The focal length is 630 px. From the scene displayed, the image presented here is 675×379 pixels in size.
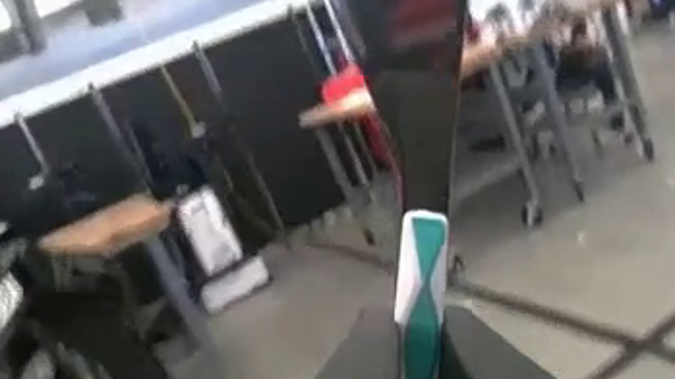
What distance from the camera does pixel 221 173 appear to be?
4.549 metres

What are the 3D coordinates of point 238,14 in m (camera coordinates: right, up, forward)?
(-0.733, 1.300, 4.768)

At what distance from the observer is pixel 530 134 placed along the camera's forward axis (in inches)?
148.44

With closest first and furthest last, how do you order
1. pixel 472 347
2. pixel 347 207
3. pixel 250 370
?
pixel 472 347 < pixel 250 370 < pixel 347 207

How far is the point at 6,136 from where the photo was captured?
4072mm

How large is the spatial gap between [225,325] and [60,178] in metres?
1.462

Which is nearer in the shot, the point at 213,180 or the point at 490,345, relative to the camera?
the point at 490,345

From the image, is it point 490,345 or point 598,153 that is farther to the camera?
point 598,153

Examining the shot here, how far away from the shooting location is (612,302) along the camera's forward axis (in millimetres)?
2355

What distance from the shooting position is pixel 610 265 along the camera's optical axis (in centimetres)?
263.4

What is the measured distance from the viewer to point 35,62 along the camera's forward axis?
14.583ft

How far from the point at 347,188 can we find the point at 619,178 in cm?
176.7

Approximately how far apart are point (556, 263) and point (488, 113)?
3.749 feet

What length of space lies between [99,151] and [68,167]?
22.2cm

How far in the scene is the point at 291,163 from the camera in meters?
4.850

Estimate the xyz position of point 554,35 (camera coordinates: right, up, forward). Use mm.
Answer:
(1130, 796, 3277)

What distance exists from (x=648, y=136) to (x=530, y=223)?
95.2 cm

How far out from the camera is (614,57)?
11.832 feet

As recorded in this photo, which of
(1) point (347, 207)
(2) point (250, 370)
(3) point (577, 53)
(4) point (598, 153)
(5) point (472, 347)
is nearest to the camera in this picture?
(5) point (472, 347)

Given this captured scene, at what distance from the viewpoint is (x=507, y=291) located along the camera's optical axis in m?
2.802

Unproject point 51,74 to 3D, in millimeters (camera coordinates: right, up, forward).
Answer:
(-2007, 801, 4467)

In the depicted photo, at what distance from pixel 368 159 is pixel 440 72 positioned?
4.529 metres

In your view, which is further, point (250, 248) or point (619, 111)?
point (250, 248)
